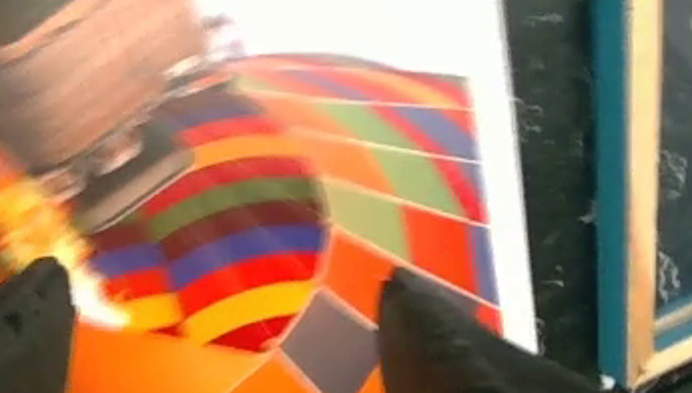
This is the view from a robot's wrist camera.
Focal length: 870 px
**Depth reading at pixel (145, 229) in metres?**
0.302 metres

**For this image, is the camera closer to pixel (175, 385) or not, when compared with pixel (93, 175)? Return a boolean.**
false

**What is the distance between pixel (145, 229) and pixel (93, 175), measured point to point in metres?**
0.029 metres

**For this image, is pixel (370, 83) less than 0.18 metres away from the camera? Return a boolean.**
false

